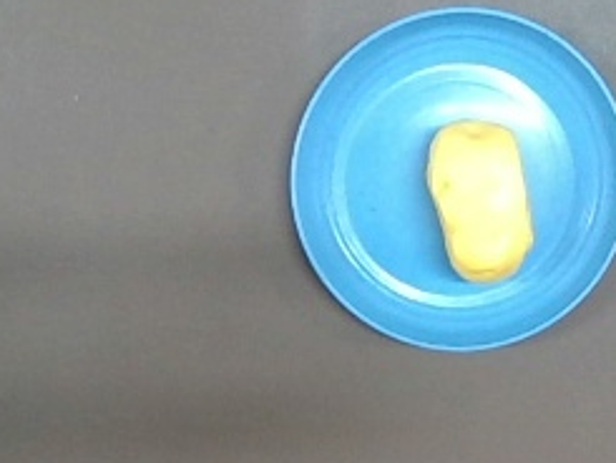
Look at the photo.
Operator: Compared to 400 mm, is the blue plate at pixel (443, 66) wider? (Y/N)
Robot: N.
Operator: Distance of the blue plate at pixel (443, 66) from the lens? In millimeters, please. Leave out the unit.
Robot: 566
